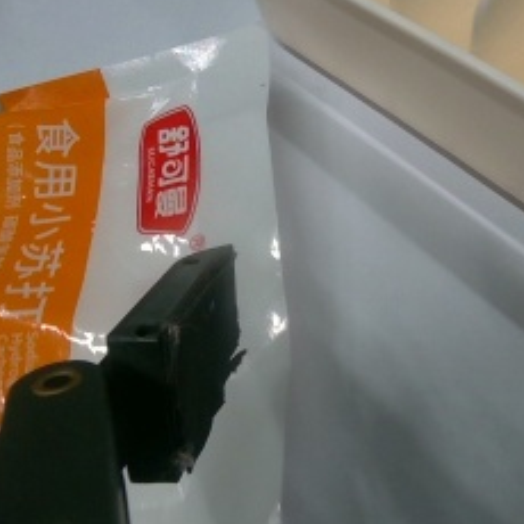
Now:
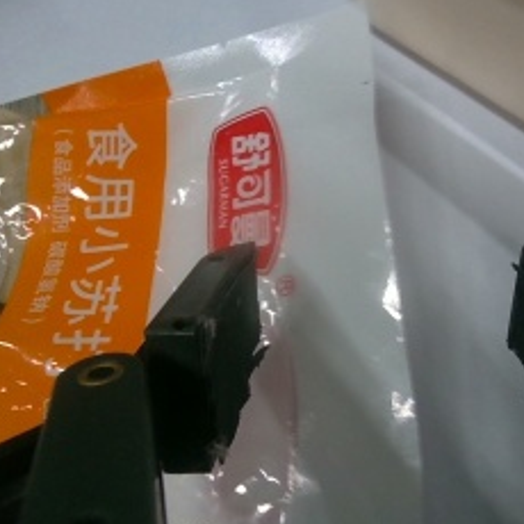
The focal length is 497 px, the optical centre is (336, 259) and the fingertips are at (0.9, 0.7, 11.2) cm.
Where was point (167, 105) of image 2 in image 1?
[105, 105]
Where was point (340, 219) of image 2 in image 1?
[242, 192]
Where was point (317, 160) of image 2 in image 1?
[224, 147]
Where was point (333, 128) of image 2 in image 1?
[240, 122]
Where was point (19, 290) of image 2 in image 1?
out of view
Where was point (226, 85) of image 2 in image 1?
[155, 89]
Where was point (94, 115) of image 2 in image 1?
[42, 112]
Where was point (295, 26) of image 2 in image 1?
[211, 40]
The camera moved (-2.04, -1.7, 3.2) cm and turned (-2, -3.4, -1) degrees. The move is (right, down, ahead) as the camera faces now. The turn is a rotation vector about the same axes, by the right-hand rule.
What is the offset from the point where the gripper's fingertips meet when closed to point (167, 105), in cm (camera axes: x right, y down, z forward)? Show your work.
In image 1: (105, 105)
Lens distortion: small
Without the rotation = (105, 105) rotated by (2, 3.4, 1) degrees = (140, 86)
Disparity in x = 140 - 167 = -27 px
Pixels from centre = 140 - 336 = -196 px
Depth = (focal length * move right - pixels from centre * move ahead) / disparity = (497 * (-2.04) - (-196) * 3.2) / (-27) = (-1013.88 - (-627.2)) / (-27) = -386.68 / (-27) = 14.3 cm
Right of the camera = (x - centre x) * depth / focal length = (167 - 336) * 14.3 / 497 = -4.9 cm
Down from the camera = (y - centre y) * depth / focal length = (105 - 259) * 14.3 / 497 = -4.4 cm
From the fingertips = (right, down, depth) - fingertips = (-4.9, -4.4, 14.3) - (0.9, 0.7, 11.2) = (-5.8, -5.1, 3.1) cm
Would the fingertips close on that exact spot? no
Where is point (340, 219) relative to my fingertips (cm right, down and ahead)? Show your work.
In image 1: (242, 192)
Lens distortion: small
Without the rotation = (242, 192) rotated by (2, 3.4, 1) degrees = (273, 174)
Disparity in x = 273 - 340 = -67 px
Pixels from centre = 273 - 336 = -63 px
Depth = (focal length * move right - pixels from centre * move ahead) / disparity = (497 * (-2.04) - (-63) * 3.2) / (-67) = (-1013.88 - (-201.6)) / (-67) = -812.28 / (-67) = 12.1 cm
Right of the camera = (x - centre x) * depth / focal length = (340 - 336) * 12.1 / 497 = 0.1 cm
Down from the camera = (y - centre y) * depth / focal length = (219 - 259) * 12.1 / 497 = -1.0 cm
From the fingertips = (right, down, depth) - fingertips = (0.1, -1.0, 12.1) - (0.9, 0.7, 11.2) = (-0.8, -1.7, 0.9) cm
Would the fingertips close on that exact spot? maybe
